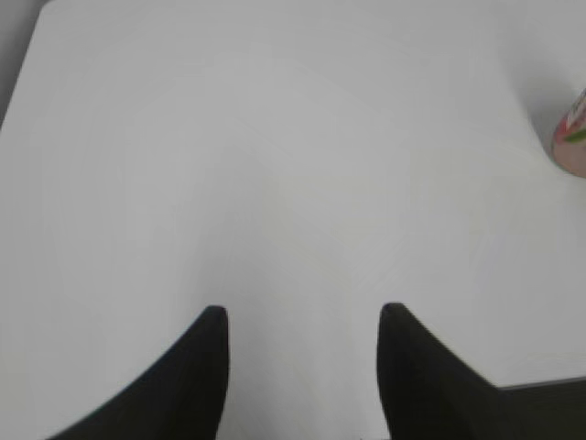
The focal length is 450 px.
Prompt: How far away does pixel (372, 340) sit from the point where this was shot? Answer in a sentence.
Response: From where the picture was taken, pixel (372, 340) is about 34.4cm away.

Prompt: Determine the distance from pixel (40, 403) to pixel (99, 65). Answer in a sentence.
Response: Measured in 3D, the distance from pixel (40, 403) to pixel (99, 65) is 38.1cm.

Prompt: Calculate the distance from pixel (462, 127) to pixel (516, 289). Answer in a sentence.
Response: The real-world distance between pixel (462, 127) and pixel (516, 289) is approximately 17.4cm.

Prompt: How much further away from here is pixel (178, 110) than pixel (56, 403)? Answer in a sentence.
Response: Along the optical axis, pixel (178, 110) is offset behind pixel (56, 403) by 16.4cm.

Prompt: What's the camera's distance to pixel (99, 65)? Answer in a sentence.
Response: Looking through the camera, pixel (99, 65) is about 54.6cm away.

